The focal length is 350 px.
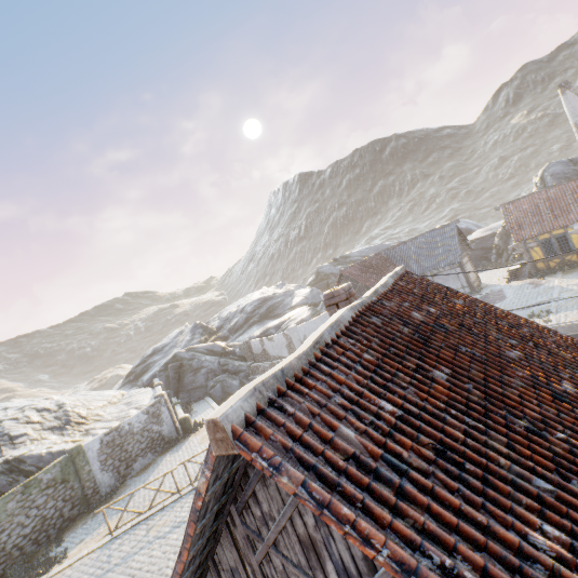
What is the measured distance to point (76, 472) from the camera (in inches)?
703

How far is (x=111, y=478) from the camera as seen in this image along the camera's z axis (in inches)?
755

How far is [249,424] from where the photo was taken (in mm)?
3091

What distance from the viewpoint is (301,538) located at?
3.73m

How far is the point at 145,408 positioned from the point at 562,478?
2249cm

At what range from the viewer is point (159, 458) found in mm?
21094

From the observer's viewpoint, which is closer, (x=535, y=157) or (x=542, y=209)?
(x=542, y=209)

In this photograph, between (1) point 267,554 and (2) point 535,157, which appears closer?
(1) point 267,554

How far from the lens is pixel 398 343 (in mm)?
5393

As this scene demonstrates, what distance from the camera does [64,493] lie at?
17202 mm

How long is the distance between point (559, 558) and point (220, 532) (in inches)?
131

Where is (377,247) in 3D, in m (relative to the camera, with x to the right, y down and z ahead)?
(12.74, -6.10, 50.95)

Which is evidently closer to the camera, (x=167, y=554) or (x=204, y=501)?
(x=204, y=501)

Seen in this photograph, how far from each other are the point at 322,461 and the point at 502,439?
2.25 metres

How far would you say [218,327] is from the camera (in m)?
44.9

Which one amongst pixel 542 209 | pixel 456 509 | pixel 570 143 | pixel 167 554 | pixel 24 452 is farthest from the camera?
pixel 570 143

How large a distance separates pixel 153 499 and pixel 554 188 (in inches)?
1269

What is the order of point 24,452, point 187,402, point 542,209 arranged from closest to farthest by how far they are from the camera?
point 24,452
point 542,209
point 187,402

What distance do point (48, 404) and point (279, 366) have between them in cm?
3154

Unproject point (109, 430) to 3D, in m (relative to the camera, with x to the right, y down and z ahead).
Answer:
(-10.40, 8.12, 19.84)

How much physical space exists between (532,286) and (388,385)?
25798 mm

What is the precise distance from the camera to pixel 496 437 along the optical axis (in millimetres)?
3989

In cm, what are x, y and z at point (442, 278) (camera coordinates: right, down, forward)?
(1317, -102, 3077)
